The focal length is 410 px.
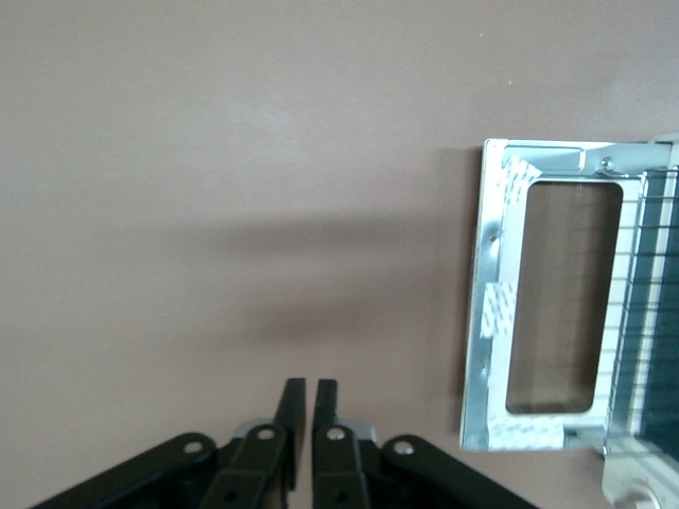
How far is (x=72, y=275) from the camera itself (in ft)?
1.18

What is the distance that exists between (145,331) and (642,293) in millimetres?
458

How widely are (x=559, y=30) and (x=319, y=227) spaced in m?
0.28

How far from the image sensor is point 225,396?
1.296 ft

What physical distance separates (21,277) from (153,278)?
11.2 centimetres

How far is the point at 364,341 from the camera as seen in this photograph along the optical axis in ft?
1.31

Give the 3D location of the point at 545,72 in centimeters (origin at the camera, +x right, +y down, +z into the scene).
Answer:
(18.5, -16.8, 37.1)

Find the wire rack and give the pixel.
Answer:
(647, 286)

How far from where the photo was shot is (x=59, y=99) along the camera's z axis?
0.34m

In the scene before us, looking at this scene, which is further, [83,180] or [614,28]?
[614,28]

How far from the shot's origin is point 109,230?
357mm

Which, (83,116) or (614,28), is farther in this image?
(614,28)

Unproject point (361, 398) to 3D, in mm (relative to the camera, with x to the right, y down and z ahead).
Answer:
(17, 144, 410)

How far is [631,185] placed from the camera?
0.35 m

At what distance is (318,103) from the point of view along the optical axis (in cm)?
35.6

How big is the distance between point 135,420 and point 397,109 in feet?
1.25

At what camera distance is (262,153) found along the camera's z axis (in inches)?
14.13

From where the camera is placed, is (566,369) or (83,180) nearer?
(83,180)
